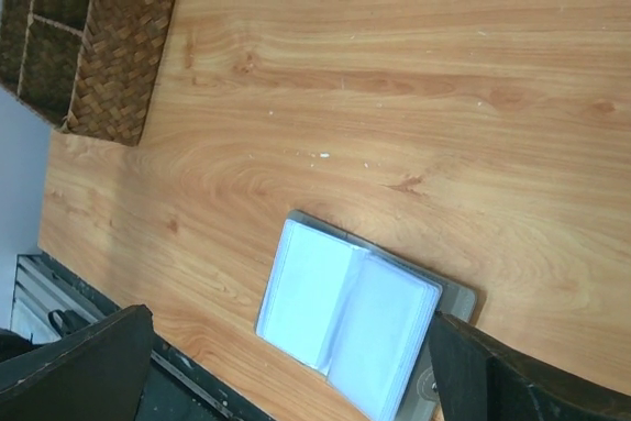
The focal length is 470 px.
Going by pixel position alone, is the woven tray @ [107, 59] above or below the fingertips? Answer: Above
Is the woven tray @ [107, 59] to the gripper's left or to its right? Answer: Left
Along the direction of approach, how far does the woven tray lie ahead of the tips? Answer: 14.0 inches
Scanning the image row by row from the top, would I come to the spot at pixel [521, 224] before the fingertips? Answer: Yes
